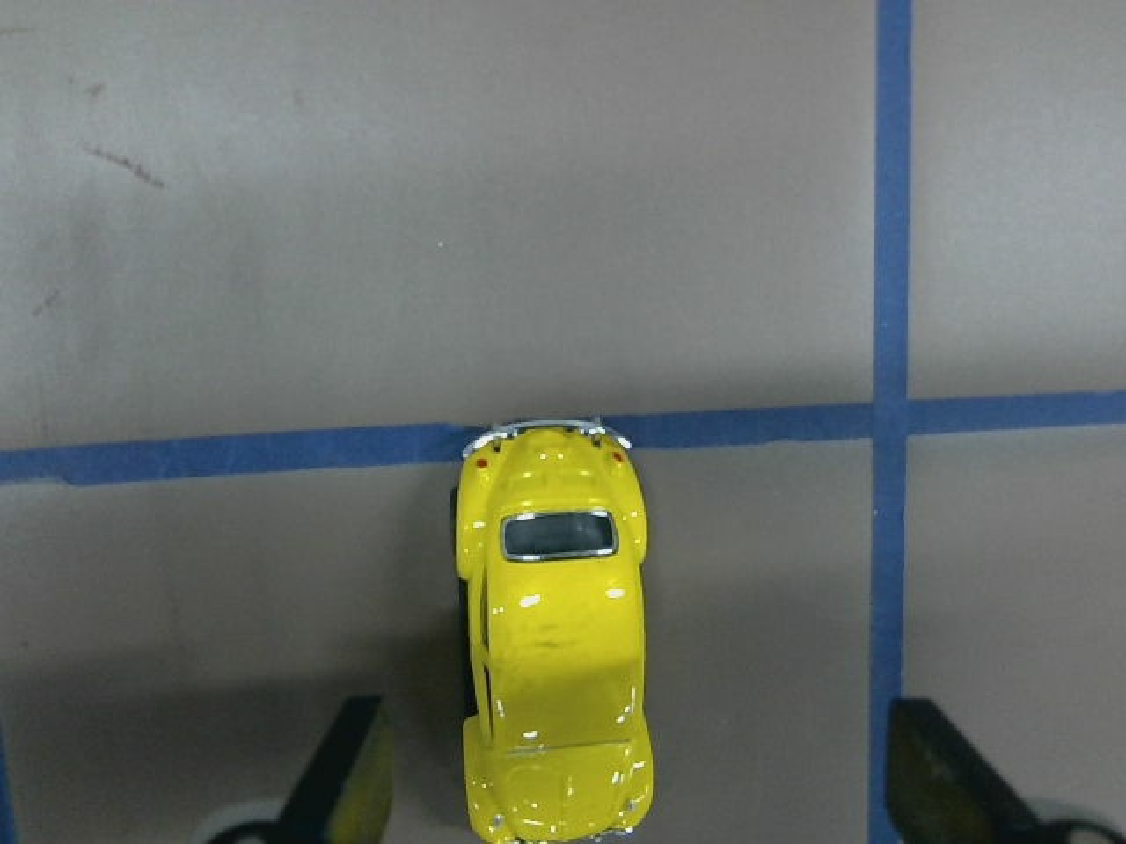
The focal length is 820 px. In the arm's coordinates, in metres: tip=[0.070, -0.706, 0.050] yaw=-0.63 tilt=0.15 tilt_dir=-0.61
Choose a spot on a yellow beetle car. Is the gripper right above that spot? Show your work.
Yellow beetle car: pixel (549, 505)
Spot straight below the gripper: (618, 690)
Gap right in the image ≈ -0.012 m
Gap up in the image ≈ 0.039 m
Image right, in the arm's axes = (cos(yaw), sin(yaw)) = (cos(-0.63), sin(-0.63)) = (0.808, -0.589)
Image up, in the arm's axes = (-sin(yaw), cos(yaw)) = (0.589, 0.808)
Move = gap right × image right + gap up × image up = -0.012 × (0.808, -0.589) + 0.039 × (0.589, 0.808) = (0.013, 0.039) m
Goal = tip + move = (0.070, -0.706) + (0.013, 0.039) = (0.083, -0.667) m
Length of the move = √(0.013² + 0.039²) = 0.041 m
Lined up (within 0.02 m)? 0.041 ≥ 0.02, so no
